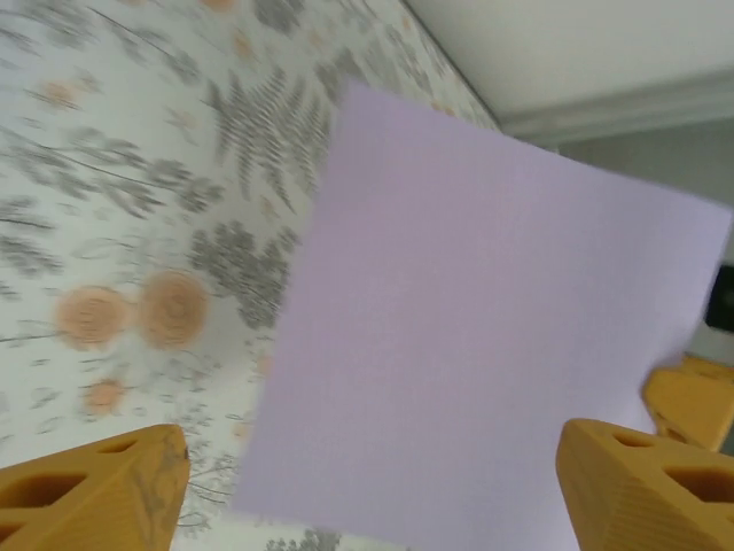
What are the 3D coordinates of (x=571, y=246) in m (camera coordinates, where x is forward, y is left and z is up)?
(0.193, -0.090, 0.013)

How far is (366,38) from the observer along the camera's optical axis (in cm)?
40.1

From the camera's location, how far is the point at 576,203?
191 mm

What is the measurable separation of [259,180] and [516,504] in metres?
0.233

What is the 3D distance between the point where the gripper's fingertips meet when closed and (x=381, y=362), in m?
0.090

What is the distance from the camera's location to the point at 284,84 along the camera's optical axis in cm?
31.4

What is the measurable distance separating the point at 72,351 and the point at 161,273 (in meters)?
0.055

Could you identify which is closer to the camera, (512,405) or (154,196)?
(512,405)

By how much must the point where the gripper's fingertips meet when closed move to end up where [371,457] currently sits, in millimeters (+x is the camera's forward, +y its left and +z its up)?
(94, -2, -41)

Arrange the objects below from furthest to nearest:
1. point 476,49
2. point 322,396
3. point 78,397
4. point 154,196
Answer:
point 476,49, point 154,196, point 78,397, point 322,396

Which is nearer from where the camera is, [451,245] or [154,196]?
[451,245]

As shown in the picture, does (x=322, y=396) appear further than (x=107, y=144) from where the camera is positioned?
No

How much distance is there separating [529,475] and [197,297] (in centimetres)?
19.2

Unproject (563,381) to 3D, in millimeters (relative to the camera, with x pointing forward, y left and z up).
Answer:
(201, -90, -47)

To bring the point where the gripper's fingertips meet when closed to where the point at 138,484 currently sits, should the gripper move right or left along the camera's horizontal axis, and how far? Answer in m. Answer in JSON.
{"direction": "left", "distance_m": 0.040}

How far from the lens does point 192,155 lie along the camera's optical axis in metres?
0.251

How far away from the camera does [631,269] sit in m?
0.200

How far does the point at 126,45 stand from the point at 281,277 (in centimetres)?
15.8

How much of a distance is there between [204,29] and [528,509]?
0.304 meters

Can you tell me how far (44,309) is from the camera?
190 mm

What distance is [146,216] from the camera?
0.228 meters

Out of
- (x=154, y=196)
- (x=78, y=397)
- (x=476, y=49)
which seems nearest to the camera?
(x=78, y=397)

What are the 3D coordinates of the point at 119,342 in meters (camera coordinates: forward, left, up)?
(0.217, 0.117, -0.032)

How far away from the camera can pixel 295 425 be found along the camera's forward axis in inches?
7.08

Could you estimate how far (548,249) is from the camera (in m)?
0.191

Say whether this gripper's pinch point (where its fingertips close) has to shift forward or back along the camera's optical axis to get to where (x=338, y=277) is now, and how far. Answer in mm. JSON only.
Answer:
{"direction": "forward", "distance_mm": 83}

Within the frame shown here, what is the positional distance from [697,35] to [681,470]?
0.716m
